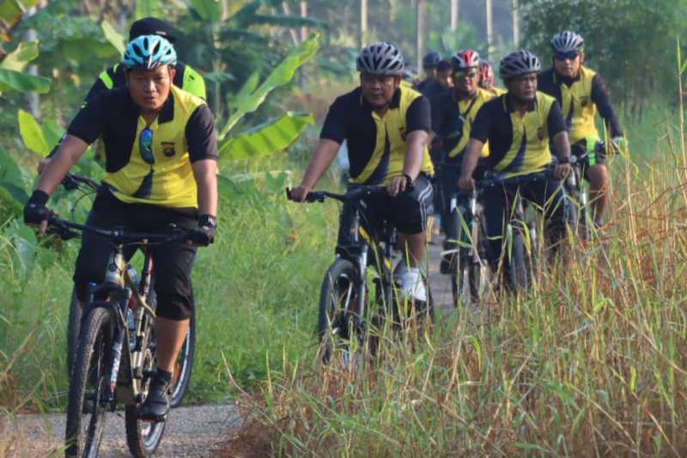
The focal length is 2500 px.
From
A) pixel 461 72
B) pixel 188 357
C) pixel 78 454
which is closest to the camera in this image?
pixel 78 454

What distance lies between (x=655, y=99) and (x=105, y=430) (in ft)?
84.7

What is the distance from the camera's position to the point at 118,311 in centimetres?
978

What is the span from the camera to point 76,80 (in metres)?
31.1

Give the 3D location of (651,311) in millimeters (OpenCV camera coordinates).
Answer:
(1190, 319, 9678)

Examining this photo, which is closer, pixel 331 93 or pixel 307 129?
pixel 307 129

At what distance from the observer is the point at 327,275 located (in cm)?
1274

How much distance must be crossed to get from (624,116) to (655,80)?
3.29 ft

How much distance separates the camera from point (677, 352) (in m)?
8.80

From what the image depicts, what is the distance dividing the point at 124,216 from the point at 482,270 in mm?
1571

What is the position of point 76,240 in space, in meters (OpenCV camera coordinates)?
(-2.00, 0.08, 18.79)

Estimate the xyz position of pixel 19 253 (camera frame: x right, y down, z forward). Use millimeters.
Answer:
(-1977, 147, 15268)

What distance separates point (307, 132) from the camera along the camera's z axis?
3958cm

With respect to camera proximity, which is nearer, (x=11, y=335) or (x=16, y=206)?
(x=11, y=335)

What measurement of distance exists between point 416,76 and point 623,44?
3115 mm

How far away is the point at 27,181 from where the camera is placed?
19672mm

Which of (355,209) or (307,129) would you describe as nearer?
(355,209)

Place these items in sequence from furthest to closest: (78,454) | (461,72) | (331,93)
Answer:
(331,93) → (461,72) → (78,454)

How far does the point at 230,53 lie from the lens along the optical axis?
3520 centimetres

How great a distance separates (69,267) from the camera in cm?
1787

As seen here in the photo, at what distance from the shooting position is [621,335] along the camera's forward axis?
30.2 ft

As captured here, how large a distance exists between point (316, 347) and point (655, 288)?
338cm

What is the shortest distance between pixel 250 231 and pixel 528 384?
1211 centimetres
